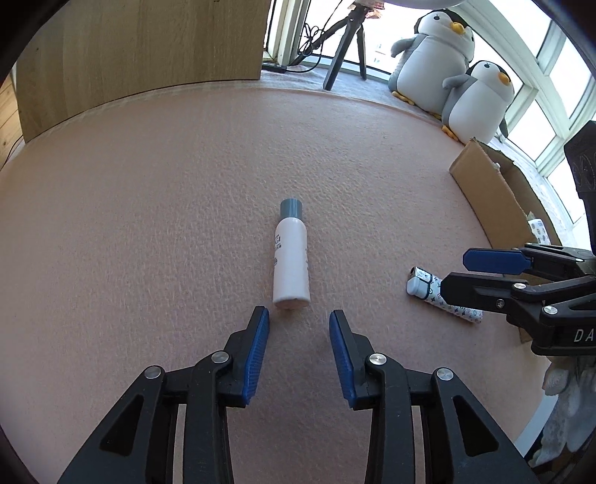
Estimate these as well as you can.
Prompt: Not the length, the width: how wide is the white bottle @ (290, 263)? (Unit: mm)
Response: 18 millimeters.

Prompt: Camera-to-white bottle @ (290, 263) range?
A) 243 millimeters B) 126 millimeters
Response: B

Prompt: The grey cap — depth?
A) 39 millimeters B) 77 millimeters C) 151 millimeters
Response: C

